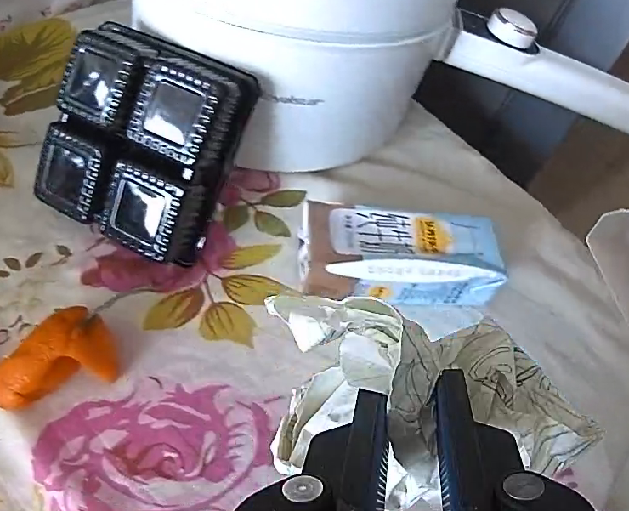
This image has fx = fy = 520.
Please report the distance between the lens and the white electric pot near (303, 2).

around 23.6 cm

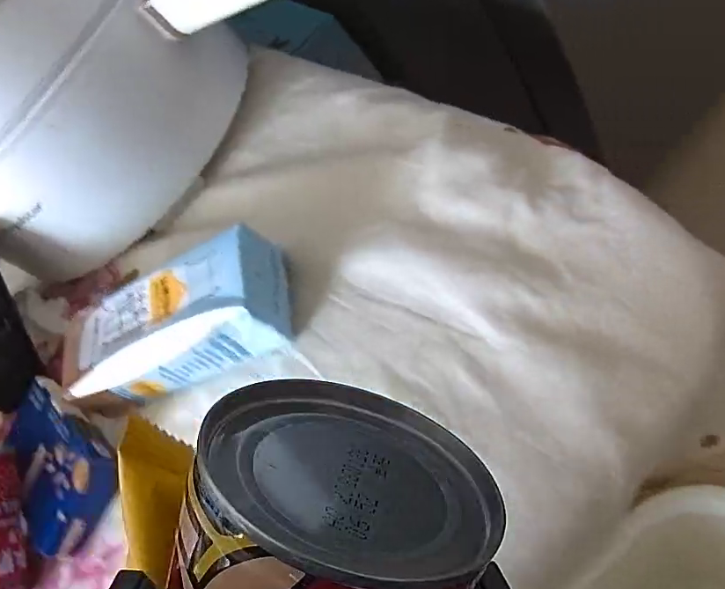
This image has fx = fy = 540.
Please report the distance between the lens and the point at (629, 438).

around 17.6 cm

